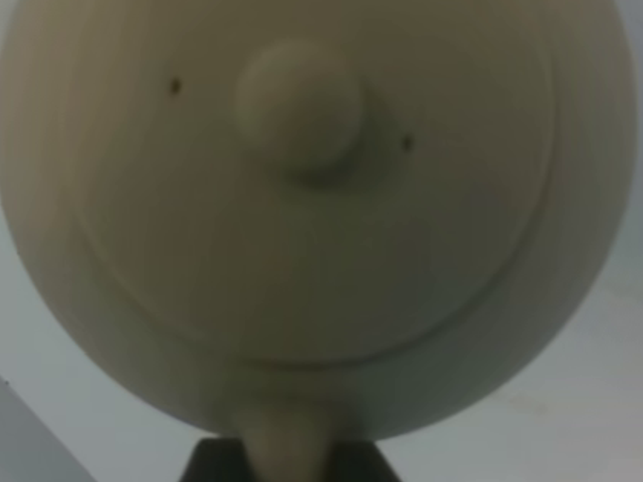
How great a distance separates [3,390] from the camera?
380mm

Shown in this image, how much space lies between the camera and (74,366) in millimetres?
354

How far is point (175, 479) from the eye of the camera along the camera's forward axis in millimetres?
371

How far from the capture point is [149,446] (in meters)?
0.37

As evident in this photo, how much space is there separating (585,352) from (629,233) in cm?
4.2

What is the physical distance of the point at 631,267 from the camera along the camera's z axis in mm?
226

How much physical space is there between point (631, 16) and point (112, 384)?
0.24 meters

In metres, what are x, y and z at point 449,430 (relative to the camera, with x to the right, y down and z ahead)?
(0.039, 0.059, 0.293)

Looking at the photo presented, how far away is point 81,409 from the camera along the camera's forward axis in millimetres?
371

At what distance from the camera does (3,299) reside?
34.7 cm

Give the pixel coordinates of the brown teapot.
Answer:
(300, 124)

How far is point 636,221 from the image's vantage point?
0.714 feet

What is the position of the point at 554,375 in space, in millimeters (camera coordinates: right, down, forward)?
(63, 36, 259)
